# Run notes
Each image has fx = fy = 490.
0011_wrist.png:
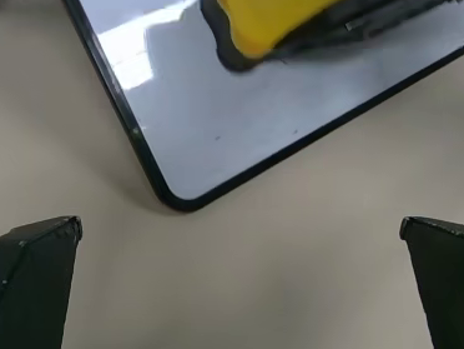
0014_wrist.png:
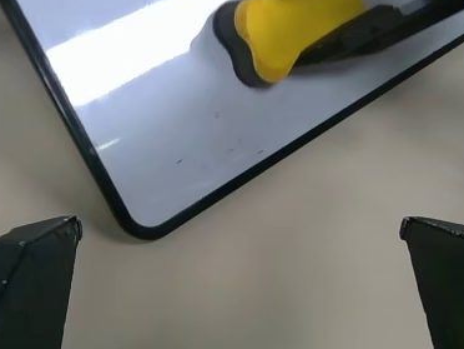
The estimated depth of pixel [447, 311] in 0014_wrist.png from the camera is 3.5 in.
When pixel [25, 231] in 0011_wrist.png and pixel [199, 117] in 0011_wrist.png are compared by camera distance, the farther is pixel [199, 117] in 0011_wrist.png.
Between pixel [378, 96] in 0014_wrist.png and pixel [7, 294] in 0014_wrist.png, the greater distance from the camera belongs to pixel [378, 96] in 0014_wrist.png.
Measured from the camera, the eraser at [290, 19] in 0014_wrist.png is 7.6 in away.
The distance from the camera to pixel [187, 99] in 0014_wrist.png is 7.2 in.
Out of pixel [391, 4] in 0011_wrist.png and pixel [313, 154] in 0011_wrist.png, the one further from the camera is pixel [313, 154] in 0011_wrist.png.
